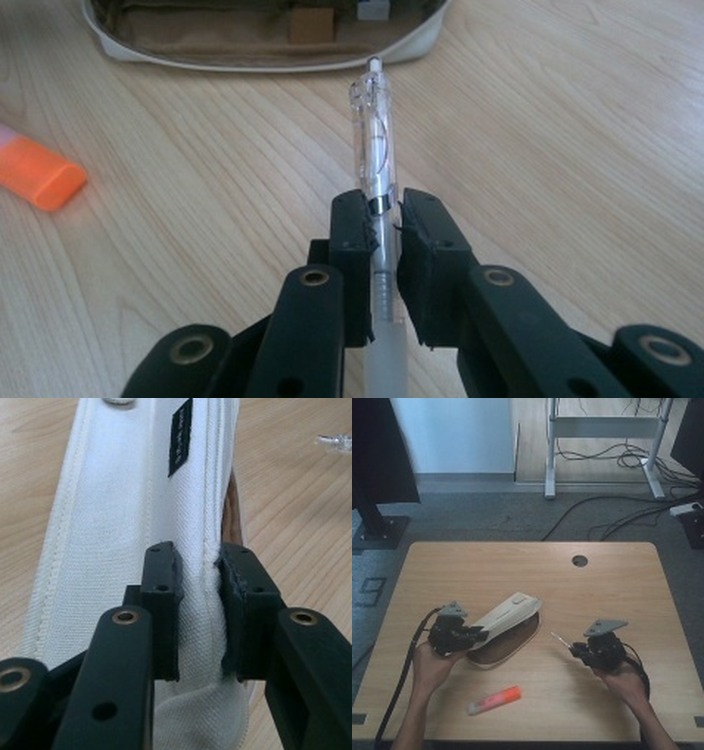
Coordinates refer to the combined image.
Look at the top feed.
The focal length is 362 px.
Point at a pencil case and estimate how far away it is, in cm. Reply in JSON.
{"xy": [274, 43], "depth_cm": 20.6}
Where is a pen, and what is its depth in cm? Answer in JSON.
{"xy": [377, 139], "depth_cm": 9.9}
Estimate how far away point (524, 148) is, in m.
0.171
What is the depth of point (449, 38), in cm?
21.1
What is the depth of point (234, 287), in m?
0.149
